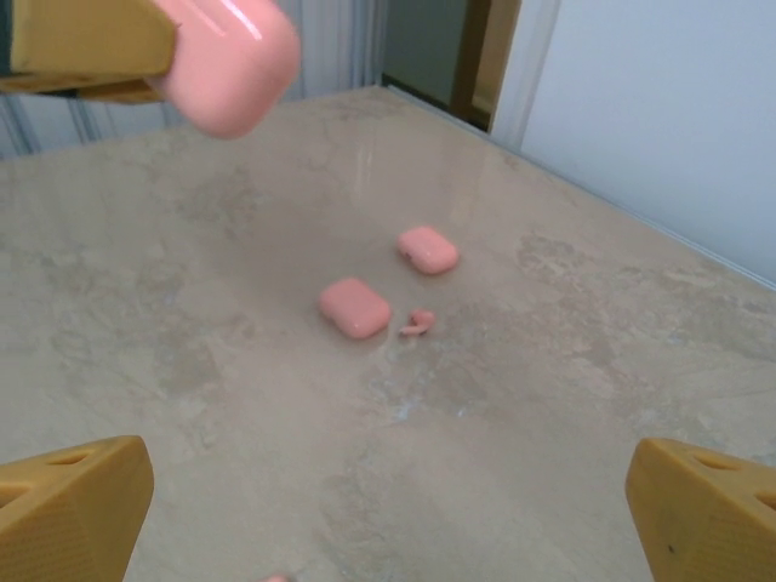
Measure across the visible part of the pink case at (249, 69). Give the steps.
Physical span ≈ 3.7 cm
Endpoints: (171, 69), (298, 69)
Span in the image = 298 - 171 = 127 px
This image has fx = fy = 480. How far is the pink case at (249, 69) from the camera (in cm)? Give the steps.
Depth = focal length * physical span / span in the image = 480 * 3.7 / 127 = 14.0 cm
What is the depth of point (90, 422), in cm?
31.7
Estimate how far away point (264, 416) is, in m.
0.33
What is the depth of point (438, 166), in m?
0.63
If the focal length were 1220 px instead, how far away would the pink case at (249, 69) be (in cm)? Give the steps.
Depth = focal length * physical span / span in the image = 1220 * 3.7 / 127 = 35.5 cm
